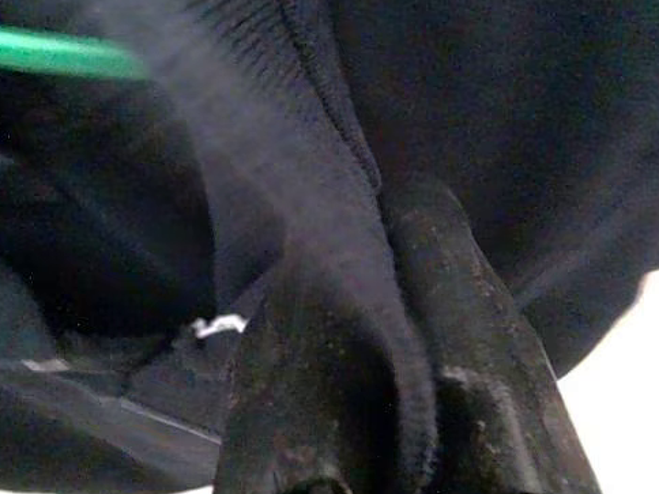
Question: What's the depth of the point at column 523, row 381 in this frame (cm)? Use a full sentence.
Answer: The point at column 523, row 381 appears at a camera distance of 6 cm.

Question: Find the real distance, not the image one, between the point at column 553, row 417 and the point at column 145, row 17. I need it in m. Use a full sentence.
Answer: Measured in 3D, the distance from the point at column 553, row 417 to the point at column 145, row 17 is 0.07 m.

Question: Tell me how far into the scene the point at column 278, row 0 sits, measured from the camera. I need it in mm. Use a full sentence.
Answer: In camera coordinates, the point at column 278, row 0 has a depth of 70 mm.

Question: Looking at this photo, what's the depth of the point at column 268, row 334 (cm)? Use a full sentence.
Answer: The point at column 268, row 334 has a depth from the camera of 6 cm.

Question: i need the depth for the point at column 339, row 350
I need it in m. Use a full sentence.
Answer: Along the camera's viewing axis, the point at column 339, row 350 is 0.06 m out.

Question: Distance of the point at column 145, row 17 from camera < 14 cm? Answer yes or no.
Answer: yes

